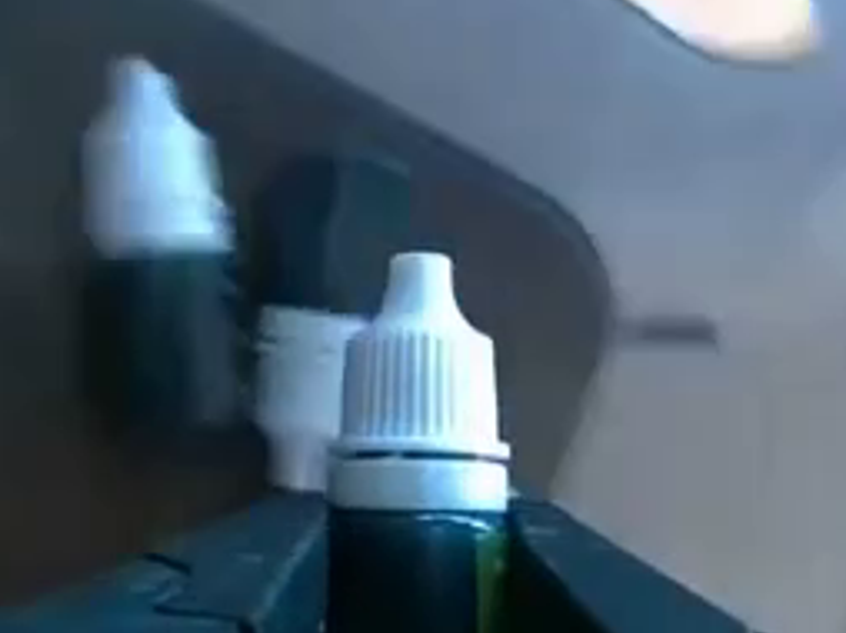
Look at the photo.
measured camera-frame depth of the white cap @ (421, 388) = 0.098 metres
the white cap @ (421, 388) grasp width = 0.014 metres
